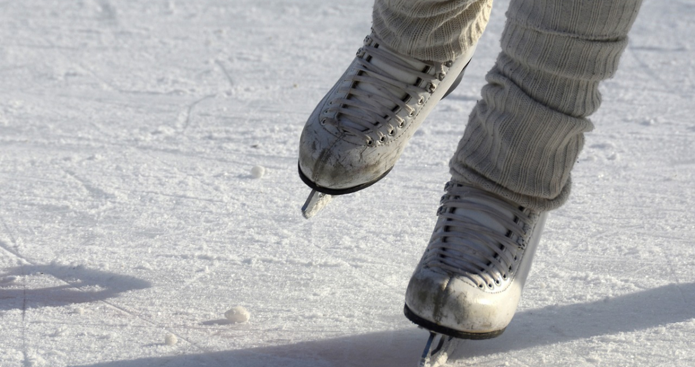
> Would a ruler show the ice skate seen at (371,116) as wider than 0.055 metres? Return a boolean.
True
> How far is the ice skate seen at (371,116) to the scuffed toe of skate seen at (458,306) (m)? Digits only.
0.215
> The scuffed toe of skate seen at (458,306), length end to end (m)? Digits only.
0.093
